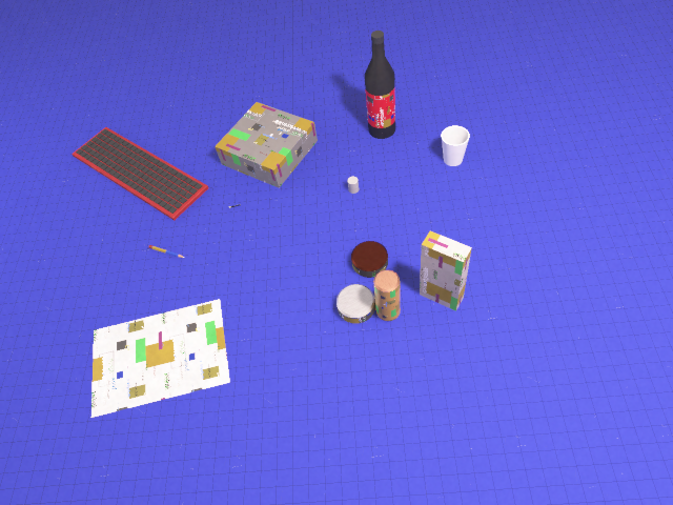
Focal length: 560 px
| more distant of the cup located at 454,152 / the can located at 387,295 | cup |
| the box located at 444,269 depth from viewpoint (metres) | 1.12 |
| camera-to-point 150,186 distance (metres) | 1.51 |
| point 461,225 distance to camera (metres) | 1.36 |
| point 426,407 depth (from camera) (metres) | 1.12 |
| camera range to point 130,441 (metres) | 1.14 |
